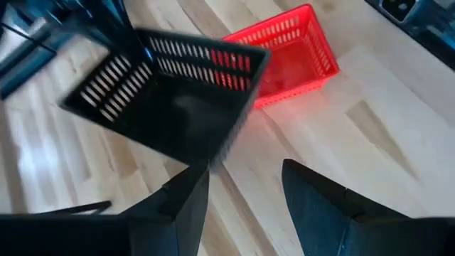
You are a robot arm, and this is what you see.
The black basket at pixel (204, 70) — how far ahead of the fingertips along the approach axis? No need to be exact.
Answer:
19 cm
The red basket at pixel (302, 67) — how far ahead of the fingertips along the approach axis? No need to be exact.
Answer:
26 cm
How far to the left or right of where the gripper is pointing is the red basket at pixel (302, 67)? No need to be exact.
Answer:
right 10 cm
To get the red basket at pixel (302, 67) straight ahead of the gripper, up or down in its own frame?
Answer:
up
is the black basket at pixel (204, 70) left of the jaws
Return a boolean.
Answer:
true
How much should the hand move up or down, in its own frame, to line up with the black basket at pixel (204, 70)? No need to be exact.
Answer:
up 3 cm
